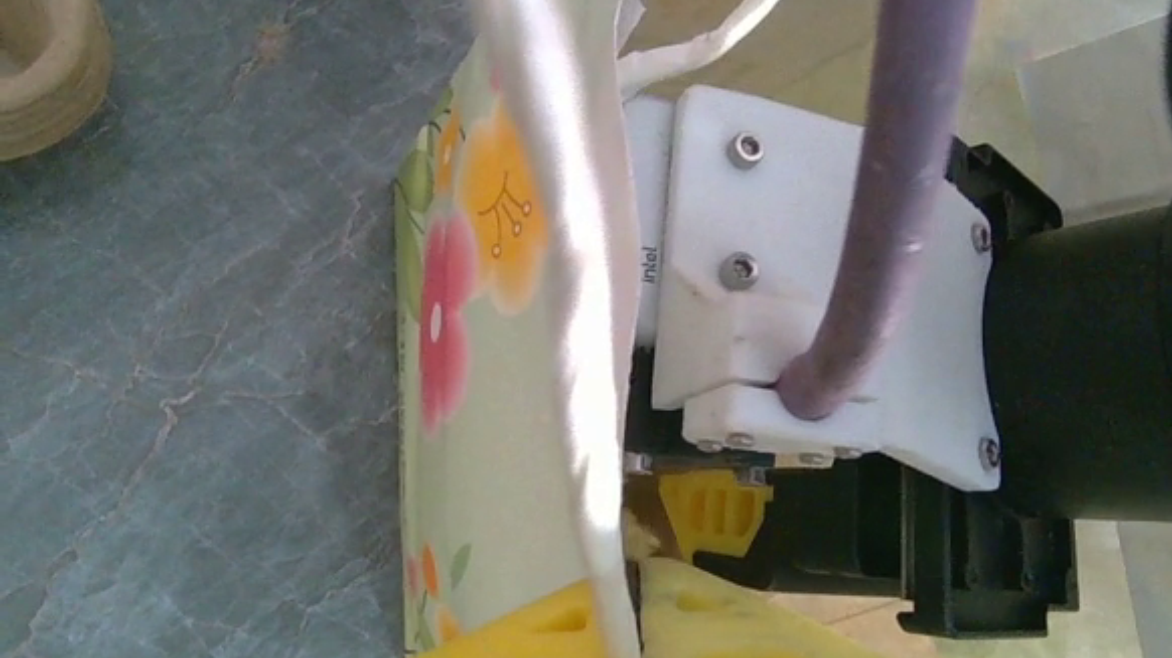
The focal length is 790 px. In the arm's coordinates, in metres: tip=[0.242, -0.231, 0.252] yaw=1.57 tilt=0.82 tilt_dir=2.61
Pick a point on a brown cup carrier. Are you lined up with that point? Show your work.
Brown cup carrier: pixel (55, 47)
Spot straight below the gripper: (354, 538)
Offset right in the image ≈ -0.103 m
Offset up in the image ≈ 0.142 m
Image right, in the arm's axes = (cos(yaw), sin(yaw)) = (cos(1.57), sin(1.57)) = (0.001, 1.000)
Image up, in the arm's axes = (-sin(yaw), cos(yaw)) = (-1.000, 0.001)
Move = offset right * image right + offset up * image up = -0.103 * (0.001, 1.000) + 0.142 * (-1.000, 0.001) = (-0.142, -0.103) m
Target = tip + move = (0.242, -0.231) + (-0.142, -0.103) = (0.100, -0.334) m
Distance to move = sqrt((-0.142)^2 + (-0.103)^2) = 0.175 m
Lined up (within 0.02 m)? 0.175 >= 0.02, so no
